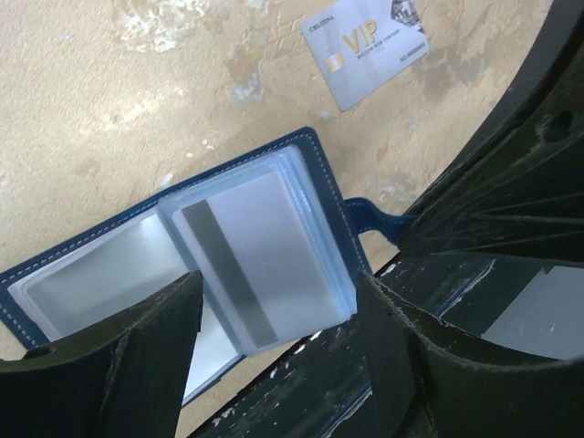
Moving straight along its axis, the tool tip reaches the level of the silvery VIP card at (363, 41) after 5.6 inches.
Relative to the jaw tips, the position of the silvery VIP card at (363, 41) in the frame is higher.
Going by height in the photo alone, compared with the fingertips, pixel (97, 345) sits lower.
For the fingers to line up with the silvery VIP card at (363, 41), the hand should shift 1.9 inches to the right.
